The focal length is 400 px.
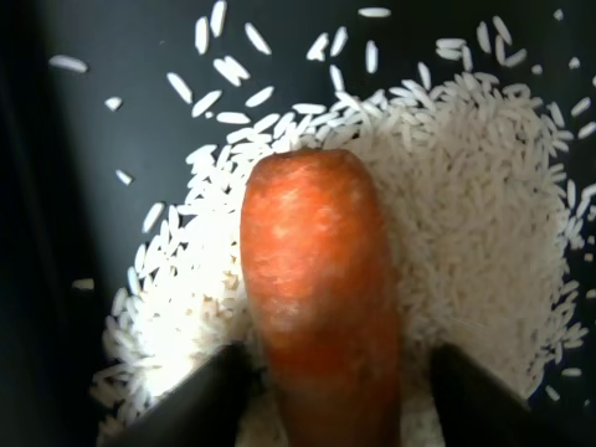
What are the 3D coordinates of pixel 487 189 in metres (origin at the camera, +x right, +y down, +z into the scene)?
(0.045, -0.008, 0.092)

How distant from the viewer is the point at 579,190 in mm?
103

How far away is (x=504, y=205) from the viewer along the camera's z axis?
9.5cm

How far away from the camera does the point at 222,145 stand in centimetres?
9.0

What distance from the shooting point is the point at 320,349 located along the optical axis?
7.2 centimetres

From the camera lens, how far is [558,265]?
0.10 metres

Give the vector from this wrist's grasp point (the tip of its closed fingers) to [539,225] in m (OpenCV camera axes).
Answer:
(0.056, -0.033, 0.007)

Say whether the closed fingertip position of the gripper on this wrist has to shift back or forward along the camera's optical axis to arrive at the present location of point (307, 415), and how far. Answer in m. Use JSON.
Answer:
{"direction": "back", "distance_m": 0.018}

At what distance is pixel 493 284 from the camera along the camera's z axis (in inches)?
3.81

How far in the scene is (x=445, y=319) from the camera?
0.315ft

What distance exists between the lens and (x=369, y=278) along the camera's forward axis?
2.84 inches

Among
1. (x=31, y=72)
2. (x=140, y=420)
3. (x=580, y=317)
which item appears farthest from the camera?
(x=580, y=317)

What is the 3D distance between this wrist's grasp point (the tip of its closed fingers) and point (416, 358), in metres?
0.02

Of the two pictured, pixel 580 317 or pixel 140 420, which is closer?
pixel 140 420

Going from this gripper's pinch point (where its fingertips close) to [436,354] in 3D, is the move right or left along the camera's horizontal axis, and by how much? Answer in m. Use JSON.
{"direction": "right", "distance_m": 0.025}

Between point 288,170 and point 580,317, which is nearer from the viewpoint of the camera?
point 288,170

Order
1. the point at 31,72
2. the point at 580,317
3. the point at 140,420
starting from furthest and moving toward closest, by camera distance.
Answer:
the point at 580,317 → the point at 31,72 → the point at 140,420

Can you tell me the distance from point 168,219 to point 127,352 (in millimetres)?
32

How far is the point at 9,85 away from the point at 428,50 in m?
0.09

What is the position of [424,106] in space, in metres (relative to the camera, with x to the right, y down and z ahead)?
(0.030, -0.028, 0.093)

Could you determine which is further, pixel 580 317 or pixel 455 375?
pixel 580 317

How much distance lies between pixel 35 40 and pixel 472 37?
0.309 ft

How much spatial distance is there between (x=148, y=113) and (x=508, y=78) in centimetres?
8.5

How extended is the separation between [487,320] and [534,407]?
38mm

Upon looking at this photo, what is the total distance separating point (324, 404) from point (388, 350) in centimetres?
1.6

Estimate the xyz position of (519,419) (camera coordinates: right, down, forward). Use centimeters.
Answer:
(3.3, 2.9, 5.7)

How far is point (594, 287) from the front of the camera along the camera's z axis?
10.9cm
